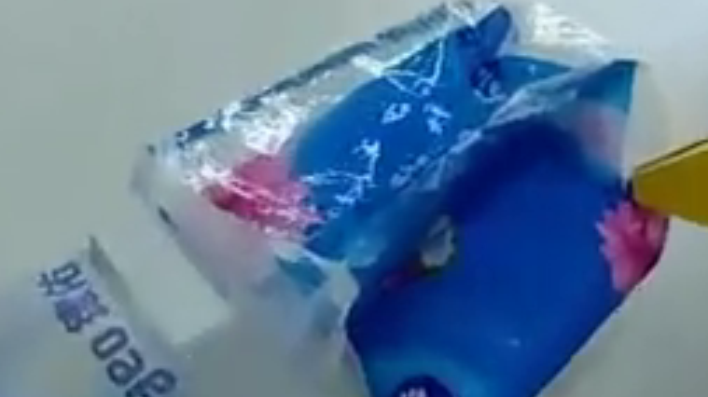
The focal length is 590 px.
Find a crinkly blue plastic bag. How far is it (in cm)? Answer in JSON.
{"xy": [415, 202], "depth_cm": 13.4}
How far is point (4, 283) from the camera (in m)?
0.163
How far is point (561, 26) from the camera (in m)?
0.196
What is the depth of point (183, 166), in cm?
12.7
